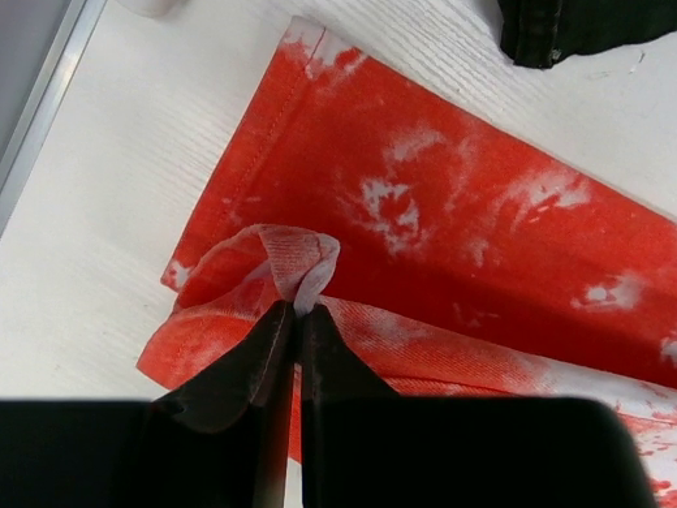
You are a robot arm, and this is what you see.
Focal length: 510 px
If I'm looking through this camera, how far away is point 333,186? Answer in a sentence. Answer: The distance between the camera and point 333,186 comes out to 23.0 centimeters.
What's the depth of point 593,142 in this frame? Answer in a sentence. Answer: Seen from the camera, point 593,142 lies at a depth of 22.4 centimeters.
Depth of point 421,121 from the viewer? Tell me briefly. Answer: Along the camera's viewing axis, point 421,121 is 22.0 centimeters out.
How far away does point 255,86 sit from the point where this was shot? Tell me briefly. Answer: From the lens, point 255,86 is about 22.0 centimeters away.
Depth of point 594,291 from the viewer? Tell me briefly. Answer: Looking through the camera, point 594,291 is about 24.4 centimeters away.
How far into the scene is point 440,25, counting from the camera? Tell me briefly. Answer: The scene depth at point 440,25 is 20.9 centimeters.
